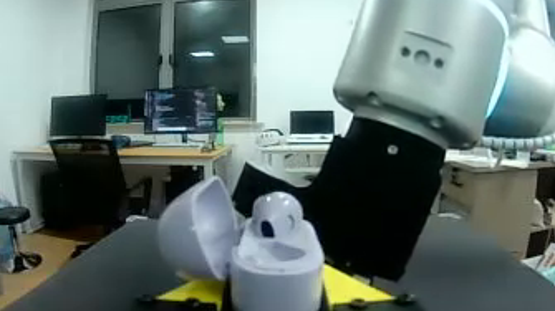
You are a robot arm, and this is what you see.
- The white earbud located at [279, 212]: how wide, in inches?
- 0.6 inches
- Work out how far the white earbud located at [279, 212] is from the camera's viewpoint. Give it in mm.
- 101 millimetres
